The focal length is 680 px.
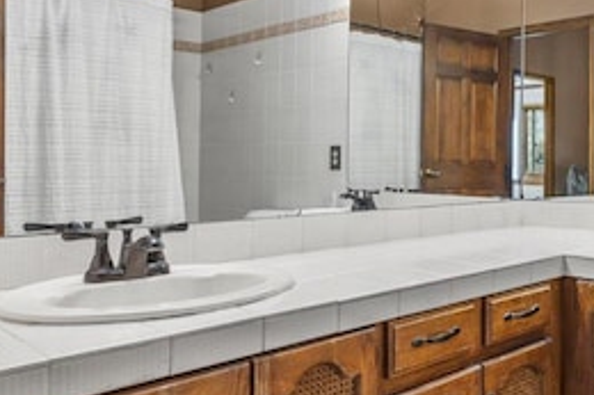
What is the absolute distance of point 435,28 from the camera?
2491 millimetres

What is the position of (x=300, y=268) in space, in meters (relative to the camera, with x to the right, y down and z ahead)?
(0.02, 0.18, 1.81)

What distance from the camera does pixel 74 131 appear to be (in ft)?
5.62

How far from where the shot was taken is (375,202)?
2.30 meters

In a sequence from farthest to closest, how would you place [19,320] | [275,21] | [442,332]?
[275,21]
[442,332]
[19,320]

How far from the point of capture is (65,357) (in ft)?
3.66

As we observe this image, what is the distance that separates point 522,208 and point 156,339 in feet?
6.15

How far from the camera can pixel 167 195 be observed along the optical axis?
185cm

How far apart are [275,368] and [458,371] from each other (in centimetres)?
54

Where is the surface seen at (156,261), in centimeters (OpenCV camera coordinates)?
(-28, 13, 161)

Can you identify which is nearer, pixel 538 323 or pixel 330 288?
pixel 330 288

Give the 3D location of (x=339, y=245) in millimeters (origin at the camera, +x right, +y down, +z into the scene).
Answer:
(145, 147, 2173)

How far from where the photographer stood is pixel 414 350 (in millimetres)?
1545

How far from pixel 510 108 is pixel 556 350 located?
3.73ft

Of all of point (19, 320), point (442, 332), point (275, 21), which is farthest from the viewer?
point (275, 21)

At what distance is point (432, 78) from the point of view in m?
2.50

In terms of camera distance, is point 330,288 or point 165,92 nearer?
point 330,288

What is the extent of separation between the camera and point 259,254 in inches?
78.6

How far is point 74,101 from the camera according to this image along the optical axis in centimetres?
171

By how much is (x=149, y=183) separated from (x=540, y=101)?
1612 mm

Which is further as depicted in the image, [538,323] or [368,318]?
[538,323]

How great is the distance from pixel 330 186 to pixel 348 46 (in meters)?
0.46

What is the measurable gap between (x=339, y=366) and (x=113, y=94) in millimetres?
857
